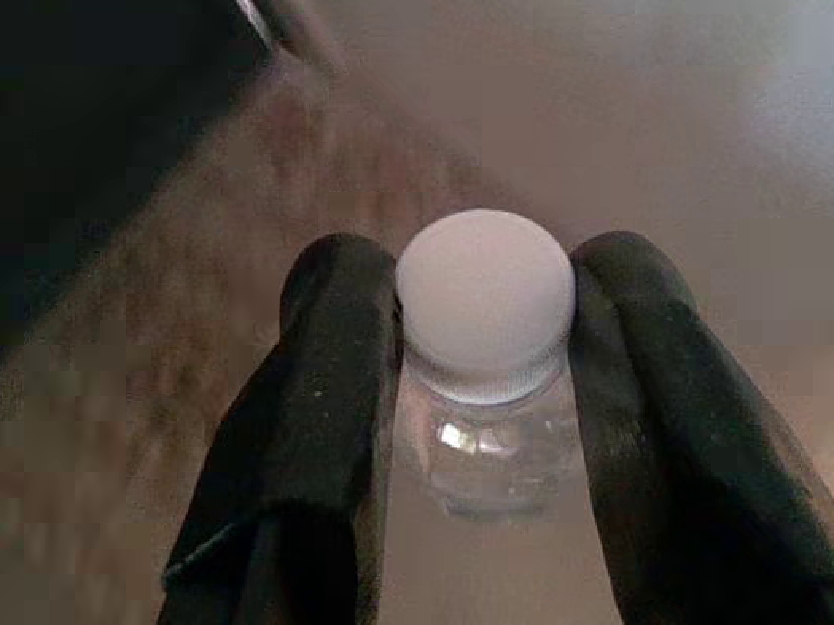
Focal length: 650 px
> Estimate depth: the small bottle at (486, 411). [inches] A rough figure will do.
It's roughly 4 in from the lens.
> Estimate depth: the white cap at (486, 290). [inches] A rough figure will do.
It's roughly 4 in from the lens.
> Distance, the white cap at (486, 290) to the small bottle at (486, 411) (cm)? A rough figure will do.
2 cm
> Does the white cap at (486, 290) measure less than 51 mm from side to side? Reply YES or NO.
YES
